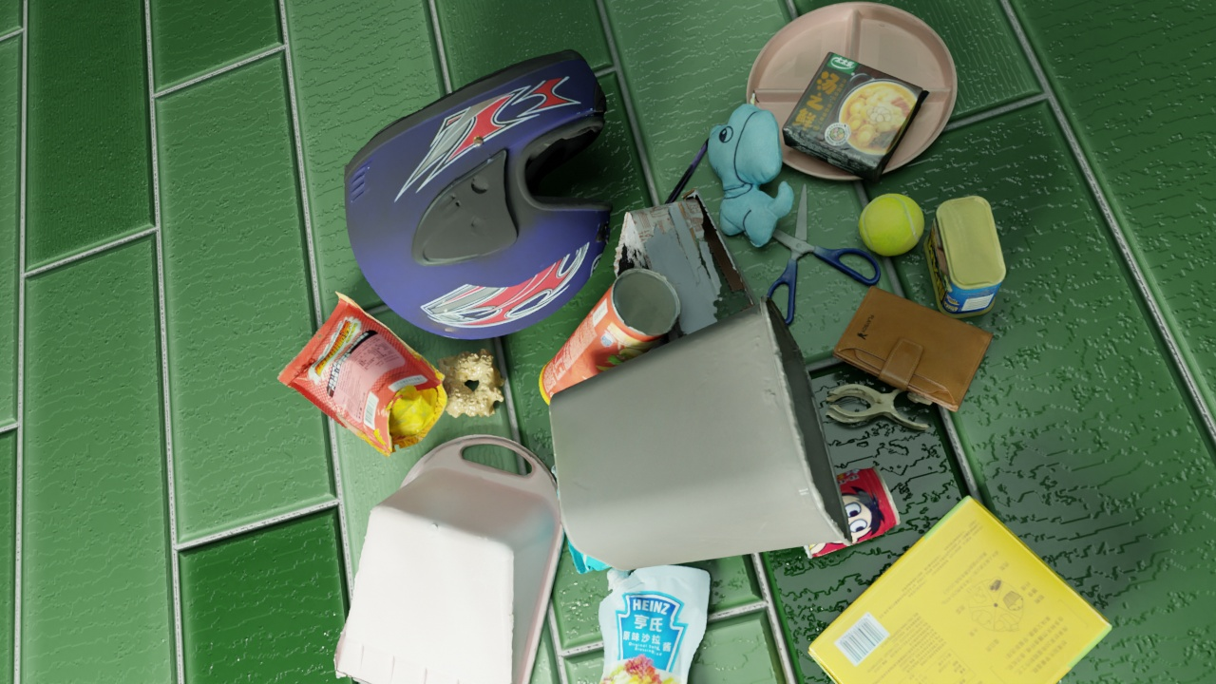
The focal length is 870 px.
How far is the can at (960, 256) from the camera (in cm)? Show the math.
Opposite edges: (951, 199), (978, 315)
Physical size across the line of sight ≈ 12.1 cm
Size in pixels = sqrt((978 - 951)^2 + (315 - 199)^2) = 119 px
Distance = focal length * physical size / size in pixels = 870 * 12.1 / 119 = 88.5 cm
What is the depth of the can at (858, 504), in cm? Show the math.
Opposite edges: (805, 547), (898, 515)
Physical size across the line of sight ≈ 9.6 cm
Size in pixels = sqrt((898 - 805)^2 + (547 - 515)^2) = 98 px
Distance = focal length * physical size / size in pixels = 870 * 9.6 / 98 = 85.2 cm
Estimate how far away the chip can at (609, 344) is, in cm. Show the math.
Opposite edges: (655, 272), (548, 404)
Physical size across the line of sight ≈ 17.1 cm
Size in pixels = sqrt((655 - 548)^2 + (404 - 272)^2) = 170 px
Distance = focal length * physical size / size in pixels = 870 * 17.1 / 170 = 87.5 cm
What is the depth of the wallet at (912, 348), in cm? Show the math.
Opposite edges: (849, 323), (975, 374)
Physical size across the line of sight ≈ 13.8 cm
Size in pixels = sqrt((975 - 849)^2 + (374 - 323)^2) = 136 px
Distance = focal length * physical size / size in pixels = 870 * 13.8 / 136 = 88.3 cm
